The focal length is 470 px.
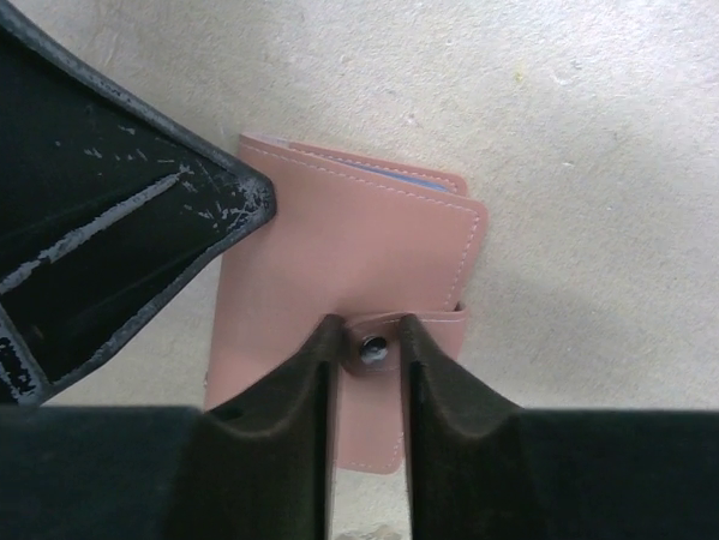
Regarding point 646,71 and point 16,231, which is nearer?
point 16,231

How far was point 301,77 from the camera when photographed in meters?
0.145

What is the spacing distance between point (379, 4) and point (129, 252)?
9.9cm

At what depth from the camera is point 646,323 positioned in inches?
6.31

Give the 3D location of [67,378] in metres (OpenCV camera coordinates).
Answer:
(-0.053, 0.020, 0.086)

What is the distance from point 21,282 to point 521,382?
0.504ft

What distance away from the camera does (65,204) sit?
89 mm

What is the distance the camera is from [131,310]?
100mm

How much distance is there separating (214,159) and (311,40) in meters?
0.054

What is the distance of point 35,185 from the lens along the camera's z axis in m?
0.084

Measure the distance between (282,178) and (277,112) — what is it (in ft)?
0.085

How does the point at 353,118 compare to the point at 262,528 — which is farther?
the point at 353,118

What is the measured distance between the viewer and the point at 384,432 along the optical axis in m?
0.168

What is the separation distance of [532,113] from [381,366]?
0.092 m

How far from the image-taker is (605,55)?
135mm

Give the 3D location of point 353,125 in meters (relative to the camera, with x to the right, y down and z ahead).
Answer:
(-0.002, -0.045, 0.148)

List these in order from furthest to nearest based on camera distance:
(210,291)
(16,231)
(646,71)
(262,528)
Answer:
(210,291) > (646,71) > (16,231) > (262,528)

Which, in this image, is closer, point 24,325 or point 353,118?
point 24,325

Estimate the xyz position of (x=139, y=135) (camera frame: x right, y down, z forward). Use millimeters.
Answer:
(-46, -28, 99)

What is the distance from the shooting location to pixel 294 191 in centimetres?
13.9

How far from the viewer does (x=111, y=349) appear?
0.306 feet

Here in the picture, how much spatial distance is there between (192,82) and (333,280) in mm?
76

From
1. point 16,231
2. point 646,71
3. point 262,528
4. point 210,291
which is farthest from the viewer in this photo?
point 210,291
